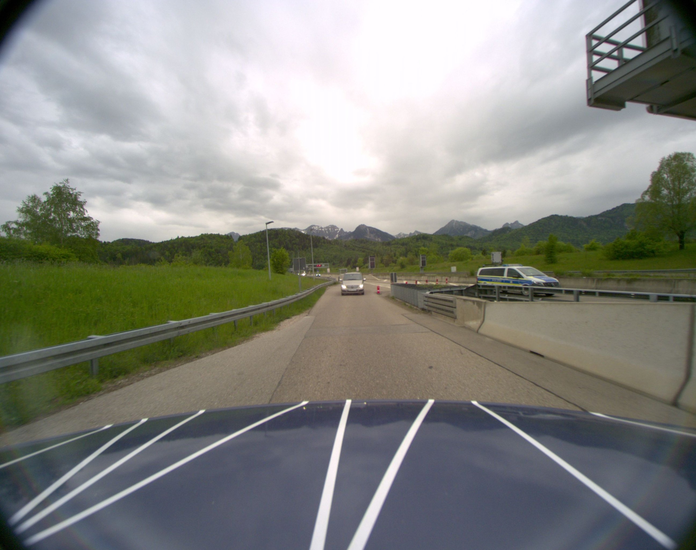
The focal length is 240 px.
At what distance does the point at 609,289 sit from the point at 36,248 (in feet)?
118

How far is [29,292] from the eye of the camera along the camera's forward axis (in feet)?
22.1

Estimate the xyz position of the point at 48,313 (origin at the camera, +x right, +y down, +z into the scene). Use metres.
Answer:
(-7.29, 0.87, 5.91)

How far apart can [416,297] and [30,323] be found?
464 inches

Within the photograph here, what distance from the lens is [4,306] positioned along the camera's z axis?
533 cm

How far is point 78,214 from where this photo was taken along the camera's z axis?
1111 inches

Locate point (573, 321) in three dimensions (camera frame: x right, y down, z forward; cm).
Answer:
(360, 70, 393)

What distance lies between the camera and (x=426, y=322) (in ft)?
28.1

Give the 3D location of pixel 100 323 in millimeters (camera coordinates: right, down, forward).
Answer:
(-6148, 1121, 6028)

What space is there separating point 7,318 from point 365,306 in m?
11.7

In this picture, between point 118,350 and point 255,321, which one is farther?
point 255,321

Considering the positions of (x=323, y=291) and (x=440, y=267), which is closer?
(x=323, y=291)

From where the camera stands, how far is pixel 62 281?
29.6ft

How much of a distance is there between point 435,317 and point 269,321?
6241mm

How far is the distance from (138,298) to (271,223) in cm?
1699

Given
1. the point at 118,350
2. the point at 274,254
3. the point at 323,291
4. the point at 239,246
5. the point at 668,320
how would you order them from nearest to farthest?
the point at 668,320, the point at 118,350, the point at 323,291, the point at 274,254, the point at 239,246

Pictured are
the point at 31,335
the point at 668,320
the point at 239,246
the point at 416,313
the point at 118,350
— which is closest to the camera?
the point at 668,320

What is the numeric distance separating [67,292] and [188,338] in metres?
5.33

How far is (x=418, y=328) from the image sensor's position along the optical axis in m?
7.60

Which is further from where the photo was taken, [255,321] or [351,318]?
[351,318]

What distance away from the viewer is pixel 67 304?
6713mm

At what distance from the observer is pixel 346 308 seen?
13.0 meters

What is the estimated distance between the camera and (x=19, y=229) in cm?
2556
